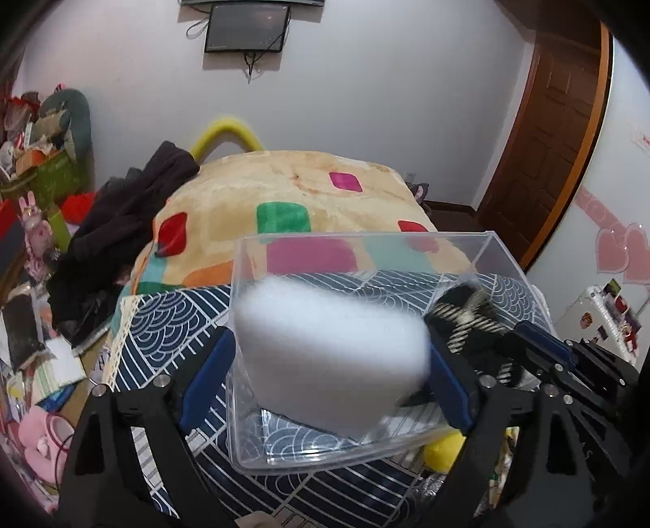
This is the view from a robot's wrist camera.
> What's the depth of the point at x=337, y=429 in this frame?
14.6 cm.
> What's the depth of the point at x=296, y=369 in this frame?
10.9 cm.
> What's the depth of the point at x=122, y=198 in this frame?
52.2 cm.
